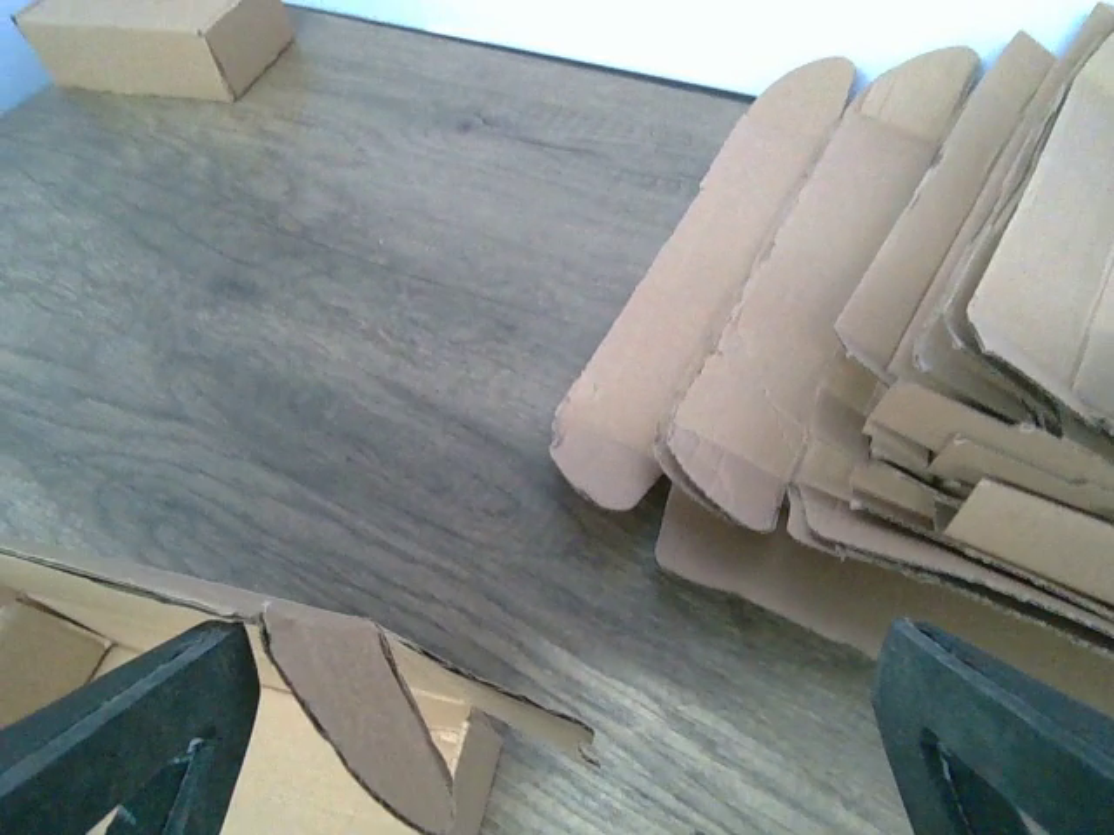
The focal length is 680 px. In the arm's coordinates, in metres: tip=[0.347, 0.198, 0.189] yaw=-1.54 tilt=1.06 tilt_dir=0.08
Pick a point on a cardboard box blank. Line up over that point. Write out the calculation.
Cardboard box blank: at (737, 434)
Spot straight below the gripper: (611, 806)
Gap right in the picture ≈ 0.061 m
Gap up in the picture ≈ 0.141 m
Picture right, in the arm's axes = (cos(yaw), sin(yaw)) = (cos(-1.54), sin(-1.54)) = (0.031, -1.000)
Picture up, in the arm's axes = (-sin(yaw), cos(yaw)) = (1.000, 0.031)
Move = gap right × picture right + gap up × picture up = 0.061 × (0.031, -1.000) + 0.141 × (1.000, 0.031) = (0.143, -0.057) m
Target = tip + move = (0.347, 0.198) + (0.143, -0.057) = (0.490, 0.141) m
Distance to move = √(0.143² + (-0.057)²) = 0.154 m
Lined up to begin with (within 0.02 m)? 0.154 ≥ 0.02, so no
